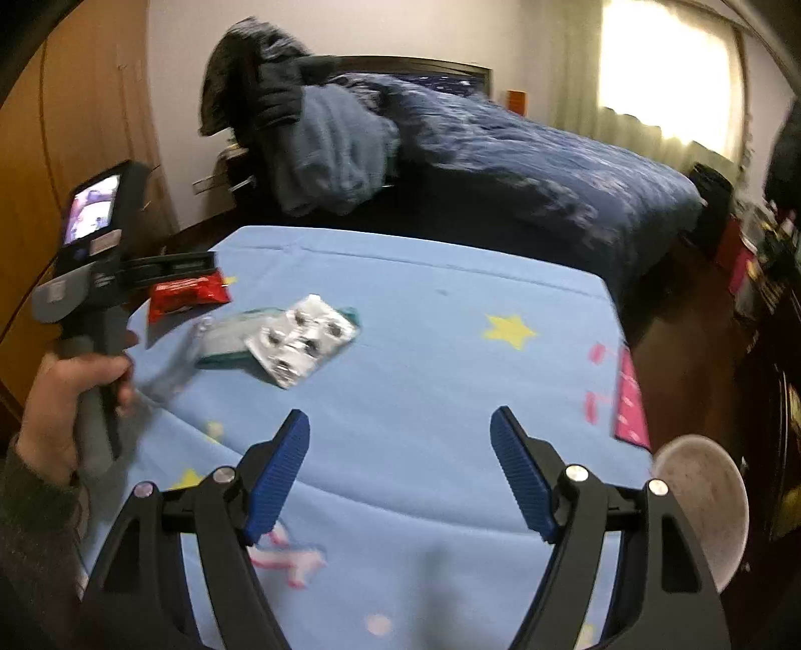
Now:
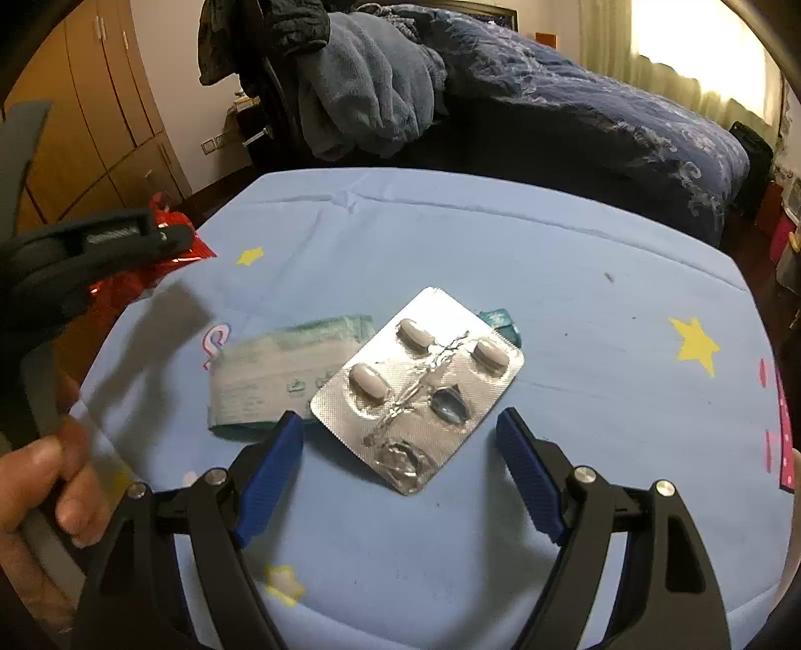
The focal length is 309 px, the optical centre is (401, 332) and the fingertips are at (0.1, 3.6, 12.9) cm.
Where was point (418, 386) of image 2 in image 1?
[297, 337]
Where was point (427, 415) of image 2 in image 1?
[300, 350]
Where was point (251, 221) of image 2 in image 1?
[230, 259]
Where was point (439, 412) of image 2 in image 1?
[306, 350]
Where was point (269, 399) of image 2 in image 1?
[229, 343]
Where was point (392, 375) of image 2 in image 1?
[286, 331]
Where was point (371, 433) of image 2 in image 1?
[271, 356]
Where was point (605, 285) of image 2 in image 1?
[438, 297]
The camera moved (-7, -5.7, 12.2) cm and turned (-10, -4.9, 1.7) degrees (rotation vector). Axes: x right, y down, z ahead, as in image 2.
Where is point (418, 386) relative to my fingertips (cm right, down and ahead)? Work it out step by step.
Match in image 1: (297, 337)
Lens distortion: small
With the camera's turn undone = (297, 337) rotated by (10, 4.9, -1.7) degrees = (324, 286)
Parallax in y = 286 - 386 = -100 px
Pixels from centre = 286 - 332 = -46 px
Depth = (focal length * move down - pixels from centre * move ahead) / parallax = (309 * (-5.7) - (-46) * 12.2) / (-100) = (-1761.3 - (-561.2)) / (-100) = -1200.1 / (-100) = 12.0 cm
Right of the camera = (x - centre x) * depth / focal length = (418 - 401) * 12.0 / 309 = 0.7 cm
Down from the camera = (y - centre y) * depth / focal length = (386 - 332) * 12.0 / 309 = 2.1 cm
Offset = (right, down, depth) - fingertips = (0.7, 2.1, 12.0) - (0.1, 3.6, 12.9) = (0.6, -1.5, -0.9) cm
Between the fingers? maybe
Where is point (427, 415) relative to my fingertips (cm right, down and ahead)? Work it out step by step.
Match in image 1: (300, 350)
Lens distortion: small
With the camera's turn undone = (300, 350) rotated by (10, 4.9, -1.7) degrees = (328, 299)
Parallax in y = 299 - 415 = -116 px
Pixels from centre = 299 - 332 = -33 px
Depth = (focal length * move down - pixels from centre * move ahead) / parallax = (309 * (-5.7) - (-33) * 12.2) / (-116) = (-1761.3 - (-402.6)) / (-116) = -1358.7 / (-116) = 11.7 cm
Right of the camera = (x - centre x) * depth / focal length = (427 - 401) * 11.7 / 309 = 1.0 cm
Down from the camera = (y - centre y) * depth / focal length = (415 - 332) * 11.7 / 309 = 3.1 cm
Offset = (right, down, depth) - fingertips = (1.0, 3.1, 11.7) - (0.1, 3.6, 12.9) = (0.9, -0.5, -1.2) cm
Between the fingers? yes
